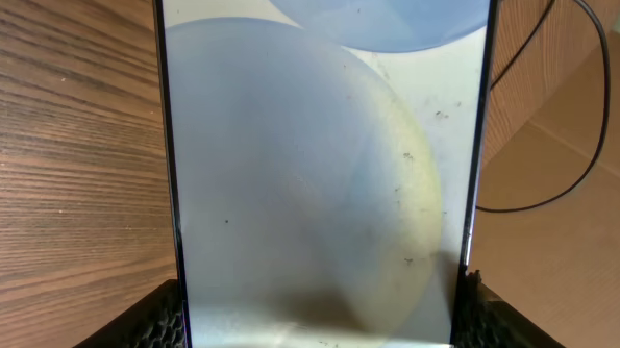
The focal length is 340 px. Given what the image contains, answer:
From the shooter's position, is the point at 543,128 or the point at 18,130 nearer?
the point at 18,130

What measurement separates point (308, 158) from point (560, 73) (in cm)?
74.8

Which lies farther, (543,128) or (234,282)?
(543,128)

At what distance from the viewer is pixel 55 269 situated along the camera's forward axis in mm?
201

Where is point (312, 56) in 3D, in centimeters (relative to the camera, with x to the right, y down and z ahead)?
(0.0, -2.5, 7.4)

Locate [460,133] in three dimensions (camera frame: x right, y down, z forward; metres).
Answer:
(0.035, -0.009, 0.079)

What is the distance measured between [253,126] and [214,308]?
49 millimetres

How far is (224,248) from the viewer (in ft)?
0.277

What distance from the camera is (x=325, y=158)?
80mm

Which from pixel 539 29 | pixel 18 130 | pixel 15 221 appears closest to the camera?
pixel 18 130

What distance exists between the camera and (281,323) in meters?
0.091

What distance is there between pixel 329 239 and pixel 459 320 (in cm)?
4.2

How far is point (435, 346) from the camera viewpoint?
9.1cm

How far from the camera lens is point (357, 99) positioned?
7.7 cm

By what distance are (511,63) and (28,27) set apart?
0.492 meters

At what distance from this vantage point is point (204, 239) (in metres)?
0.084

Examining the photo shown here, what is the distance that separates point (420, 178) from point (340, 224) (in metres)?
0.022

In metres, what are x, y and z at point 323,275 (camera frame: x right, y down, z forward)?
(0.003, 0.026, 0.088)

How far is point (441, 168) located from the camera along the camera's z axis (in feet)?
0.267

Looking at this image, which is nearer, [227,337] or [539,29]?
[227,337]

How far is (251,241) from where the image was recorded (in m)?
0.085

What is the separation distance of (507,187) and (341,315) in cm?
76.6

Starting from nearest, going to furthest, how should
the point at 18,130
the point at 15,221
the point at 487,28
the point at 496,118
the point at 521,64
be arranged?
the point at 487,28
the point at 18,130
the point at 15,221
the point at 521,64
the point at 496,118
